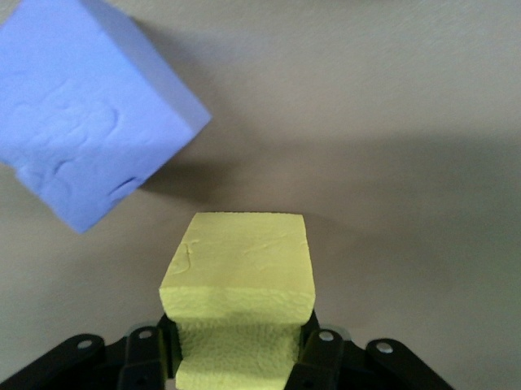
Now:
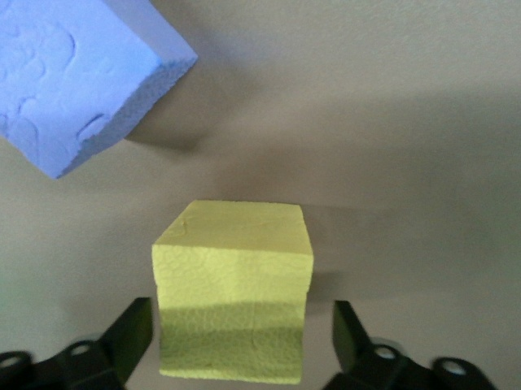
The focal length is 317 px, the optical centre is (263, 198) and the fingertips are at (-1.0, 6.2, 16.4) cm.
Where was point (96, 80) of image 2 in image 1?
[134, 148]
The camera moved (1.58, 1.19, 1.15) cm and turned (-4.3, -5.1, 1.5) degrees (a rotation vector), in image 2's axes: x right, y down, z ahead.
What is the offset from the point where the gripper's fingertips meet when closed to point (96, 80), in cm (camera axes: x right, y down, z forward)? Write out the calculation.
In image 1: (134, 148)
Lens distortion: small
With the camera's turn undone = (134, 148) rotated by (4.3, 5.1, -1.5) degrees = (163, 128)
Shift in x = 163 - 96 = 67 px
Pixels from centre = 163 - 263 = -100 px
Depth = (focal length * move right - pixels from centre * move ahead) / shift = (317 * 1.58 - (-100) * 1.15) / 67 = (500.86 - (-115)) / 67 = 615.86 / 67 = 9.2 cm
Right of the camera = (x - centre x) * depth / focal length = (96 - 263) * 9.2 / 317 = -4.8 cm
Down from the camera = (y - centre y) * depth / focal length = (80 - 198) * 9.2 / 317 = -3.4 cm
Offset = (right, down, depth) - fingertips = (-4.8, -3.4, 9.2) - (-1.0, 6.2, 16.4) = (-3.8, -9.6, -7.2) cm
If I closed now, would that point be between the fingertips? no
